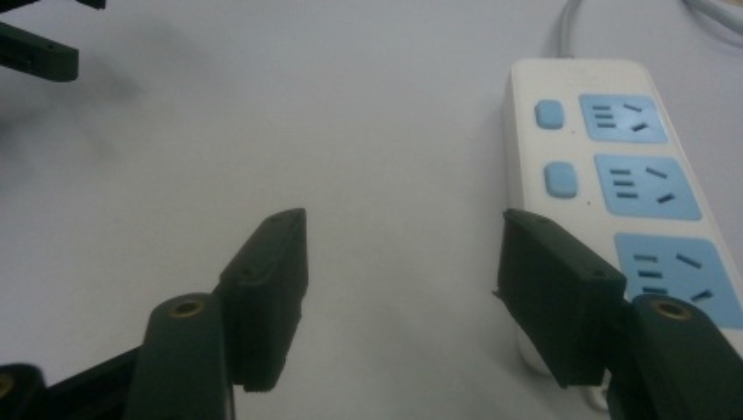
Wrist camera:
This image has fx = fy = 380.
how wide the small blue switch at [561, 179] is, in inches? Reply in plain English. The width across the small blue switch at [561, 179] works out to 0.5 inches.
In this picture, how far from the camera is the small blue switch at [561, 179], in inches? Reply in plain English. The distance from the camera to the small blue switch at [561, 179] is 6.3 inches.
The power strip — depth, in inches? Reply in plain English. The power strip sits 6.3 inches from the camera.
